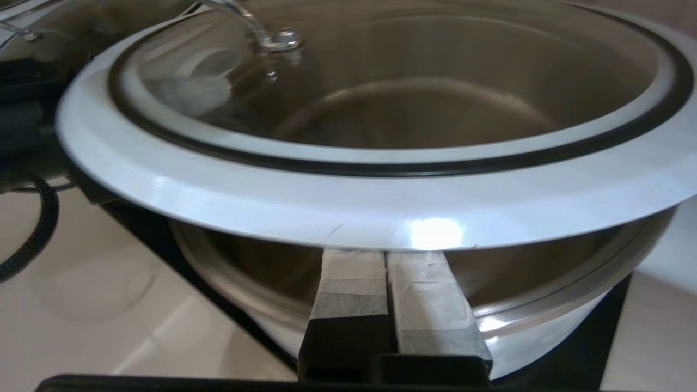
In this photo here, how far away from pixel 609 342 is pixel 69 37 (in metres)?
0.745

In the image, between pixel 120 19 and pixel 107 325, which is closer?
pixel 107 325

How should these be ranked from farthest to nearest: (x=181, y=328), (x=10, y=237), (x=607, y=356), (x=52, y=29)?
(x=52, y=29) > (x=10, y=237) > (x=181, y=328) > (x=607, y=356)

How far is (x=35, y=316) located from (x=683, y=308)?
0.530 m

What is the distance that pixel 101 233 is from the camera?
371 millimetres

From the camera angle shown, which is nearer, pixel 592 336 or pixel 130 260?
pixel 592 336

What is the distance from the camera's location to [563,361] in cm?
22.3

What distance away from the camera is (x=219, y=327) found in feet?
0.906

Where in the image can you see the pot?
(544, 327)

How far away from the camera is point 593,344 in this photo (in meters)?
0.228

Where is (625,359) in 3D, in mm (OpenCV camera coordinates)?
(179, 103, 220)

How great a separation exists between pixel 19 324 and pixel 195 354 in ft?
0.633

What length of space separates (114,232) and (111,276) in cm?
6.0

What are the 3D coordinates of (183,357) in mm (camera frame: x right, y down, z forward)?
(-129, 122, 264)

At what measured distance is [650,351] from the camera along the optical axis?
221 millimetres

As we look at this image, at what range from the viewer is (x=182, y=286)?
0.303 metres

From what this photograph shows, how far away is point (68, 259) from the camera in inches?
14.03

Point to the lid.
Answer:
(380,196)

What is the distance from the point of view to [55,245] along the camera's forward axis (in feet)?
1.232
